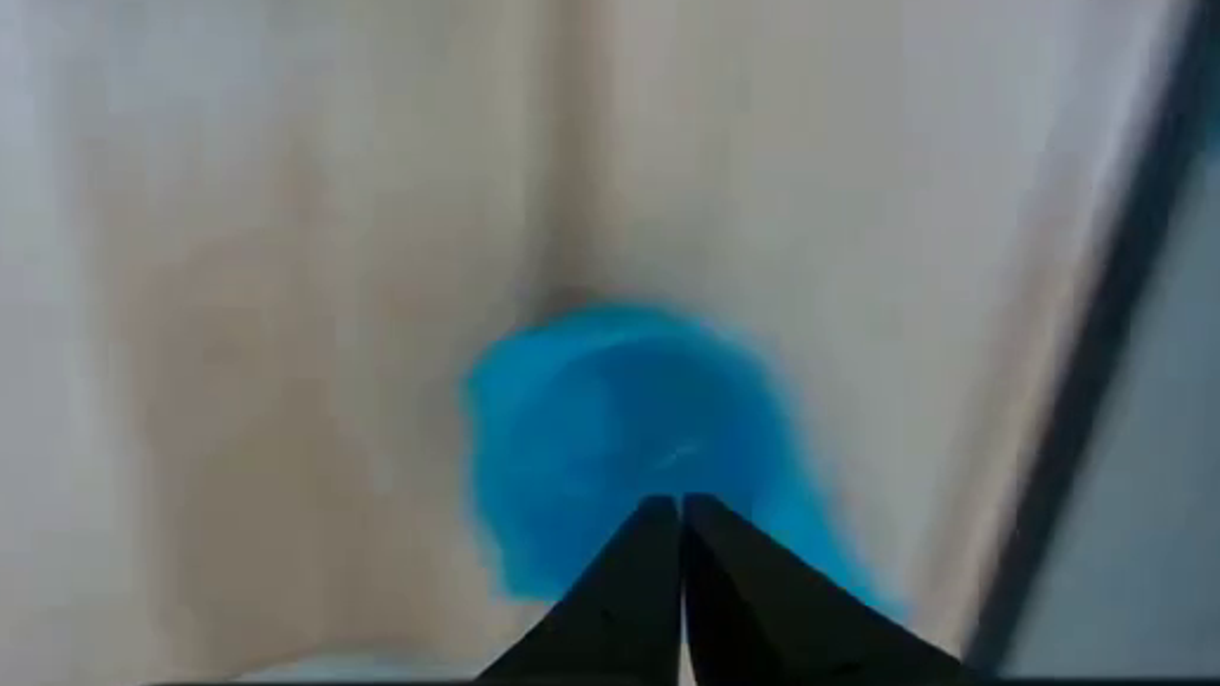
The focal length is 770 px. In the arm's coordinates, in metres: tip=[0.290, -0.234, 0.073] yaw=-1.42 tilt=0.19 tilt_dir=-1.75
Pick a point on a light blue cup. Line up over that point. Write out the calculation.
Light blue cup: at (625, 410)
Going straight down, the gripper lands at: (606, 377)
Gap right in the image ≈ 0.005 m
Gap up in the image ≈ -0.009 m
Image right, in the arm's axes = (cos(yaw), sin(yaw)) = (cos(-1.42), sin(-1.42)) = (0.150, -0.989)
Image up, in the arm's axes = (-sin(yaw), cos(yaw)) = (0.989, 0.150)
Move = gap right * image right + gap up * image up = 0.005 * (0.150, -0.989) + (-0.009) * (0.989, 0.150) = (-0.008, -0.006) m
Goal = tip + move = (0.290, -0.234) + (-0.008, -0.006) = (0.282, -0.240) m
Distance to move = sqrt((-0.008)^2 + (-0.006)^2) = 0.010 m
Lined up before the move (within 0.02 m)? 0.010 < 0.02, so yes
